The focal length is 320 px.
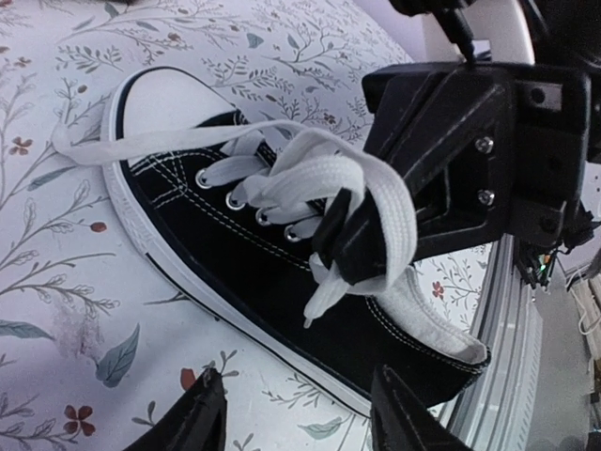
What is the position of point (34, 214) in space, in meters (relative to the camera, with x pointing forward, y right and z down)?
(0.119, -0.128, -0.003)

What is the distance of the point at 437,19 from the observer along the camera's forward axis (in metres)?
0.096

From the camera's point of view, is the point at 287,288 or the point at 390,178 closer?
the point at 390,178

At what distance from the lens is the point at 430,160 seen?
8.5 cm

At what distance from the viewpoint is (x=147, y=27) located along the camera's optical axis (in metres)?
0.217

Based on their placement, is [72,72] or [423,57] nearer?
[72,72]

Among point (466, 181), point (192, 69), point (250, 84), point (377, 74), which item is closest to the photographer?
point (466, 181)

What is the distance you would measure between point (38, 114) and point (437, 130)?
203 mm

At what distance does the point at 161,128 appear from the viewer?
13.5 cm

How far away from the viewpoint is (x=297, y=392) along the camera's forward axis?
0.153m

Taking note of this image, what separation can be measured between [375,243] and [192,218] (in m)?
0.083

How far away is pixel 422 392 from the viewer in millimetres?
148

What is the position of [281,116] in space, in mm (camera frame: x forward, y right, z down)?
(251, -13, -85)

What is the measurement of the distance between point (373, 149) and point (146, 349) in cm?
12.5

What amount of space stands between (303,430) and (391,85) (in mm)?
168

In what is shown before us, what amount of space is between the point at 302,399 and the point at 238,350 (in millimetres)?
44

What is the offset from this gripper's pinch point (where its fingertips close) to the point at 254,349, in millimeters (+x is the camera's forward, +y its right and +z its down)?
(60, -22, 13)

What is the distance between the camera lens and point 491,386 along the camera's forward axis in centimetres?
24.4

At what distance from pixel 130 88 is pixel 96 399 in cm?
14.5

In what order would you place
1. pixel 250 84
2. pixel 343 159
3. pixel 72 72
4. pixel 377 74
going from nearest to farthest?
pixel 343 159 < pixel 377 74 < pixel 72 72 < pixel 250 84

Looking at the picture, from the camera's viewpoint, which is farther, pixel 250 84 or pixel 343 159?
pixel 250 84

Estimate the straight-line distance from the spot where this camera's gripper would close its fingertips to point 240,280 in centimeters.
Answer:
5.7

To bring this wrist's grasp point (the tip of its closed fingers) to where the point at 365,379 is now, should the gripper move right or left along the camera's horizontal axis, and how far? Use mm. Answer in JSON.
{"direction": "right", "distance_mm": 34}

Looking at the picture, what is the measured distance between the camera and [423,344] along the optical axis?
0.152 metres

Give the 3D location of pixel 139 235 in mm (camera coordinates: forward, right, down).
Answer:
(132, -71, 6)

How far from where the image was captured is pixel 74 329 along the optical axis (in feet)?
0.363

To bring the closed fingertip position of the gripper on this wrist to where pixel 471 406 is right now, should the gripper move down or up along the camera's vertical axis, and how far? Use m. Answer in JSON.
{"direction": "down", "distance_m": 0.109}
